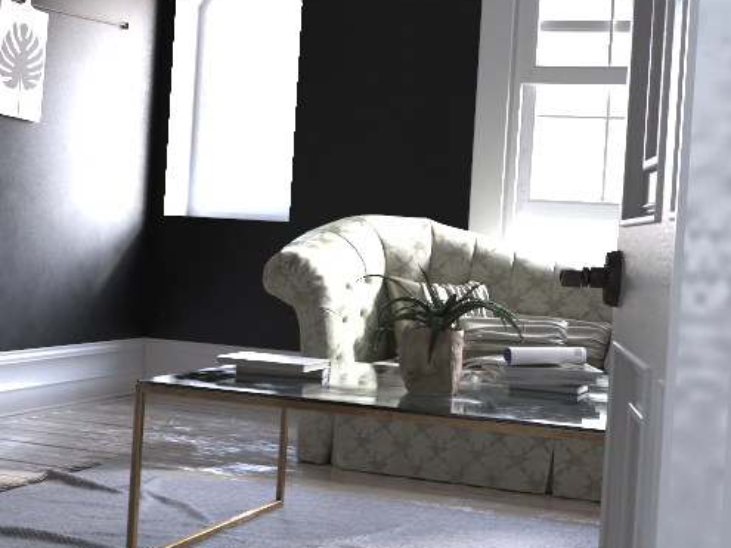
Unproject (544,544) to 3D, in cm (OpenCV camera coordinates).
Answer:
(61, 93, 451)

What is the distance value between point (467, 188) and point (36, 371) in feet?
8.33

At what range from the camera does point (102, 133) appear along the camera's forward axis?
7427 mm

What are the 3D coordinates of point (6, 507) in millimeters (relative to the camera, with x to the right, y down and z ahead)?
(-1252, 814, 4596)

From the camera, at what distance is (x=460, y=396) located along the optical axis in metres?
3.90

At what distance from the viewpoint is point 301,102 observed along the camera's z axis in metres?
7.64

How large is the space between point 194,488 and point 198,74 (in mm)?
3751

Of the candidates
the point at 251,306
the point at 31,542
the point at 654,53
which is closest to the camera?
the point at 654,53

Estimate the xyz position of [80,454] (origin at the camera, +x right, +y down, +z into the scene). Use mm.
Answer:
(-1246, 788, 5755)

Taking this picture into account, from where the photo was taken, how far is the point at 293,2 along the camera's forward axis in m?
8.03

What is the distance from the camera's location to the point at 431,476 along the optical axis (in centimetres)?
560

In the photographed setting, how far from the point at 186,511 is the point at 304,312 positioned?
55.0 inches

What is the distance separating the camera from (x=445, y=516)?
4.87 metres

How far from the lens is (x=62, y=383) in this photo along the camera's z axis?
7.18 metres

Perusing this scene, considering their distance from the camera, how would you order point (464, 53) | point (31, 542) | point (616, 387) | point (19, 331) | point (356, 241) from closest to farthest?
1. point (616, 387)
2. point (31, 542)
3. point (356, 241)
4. point (19, 331)
5. point (464, 53)

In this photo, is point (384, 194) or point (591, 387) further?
point (384, 194)

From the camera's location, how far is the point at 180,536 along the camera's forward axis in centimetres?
430

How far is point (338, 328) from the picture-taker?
5.88m

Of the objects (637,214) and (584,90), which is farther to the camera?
(584,90)

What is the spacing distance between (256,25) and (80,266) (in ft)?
6.33

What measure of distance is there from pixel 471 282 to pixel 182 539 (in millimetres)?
2657

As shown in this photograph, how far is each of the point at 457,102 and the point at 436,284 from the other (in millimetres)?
1395

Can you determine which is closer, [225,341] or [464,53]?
[464,53]
